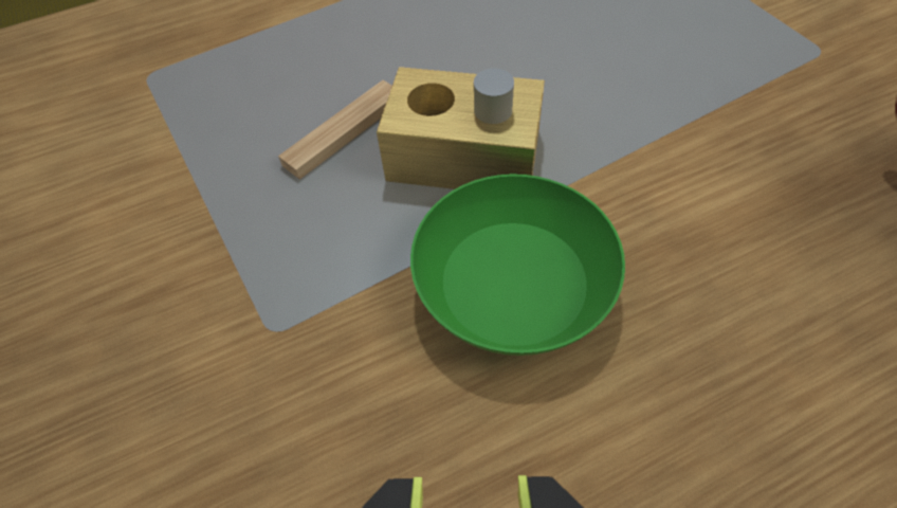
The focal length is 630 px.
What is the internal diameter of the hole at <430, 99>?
about 0.025 m
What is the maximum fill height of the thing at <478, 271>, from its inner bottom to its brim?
about 0.023 m
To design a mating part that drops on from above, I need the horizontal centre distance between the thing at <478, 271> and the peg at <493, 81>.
about 0.083 m
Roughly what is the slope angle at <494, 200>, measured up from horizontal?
about 58°
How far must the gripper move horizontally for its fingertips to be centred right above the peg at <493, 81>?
about 0.214 m
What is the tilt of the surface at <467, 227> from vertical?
about 39°
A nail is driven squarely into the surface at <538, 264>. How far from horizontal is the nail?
about 90°
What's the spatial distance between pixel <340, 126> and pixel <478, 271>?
about 0.126 m
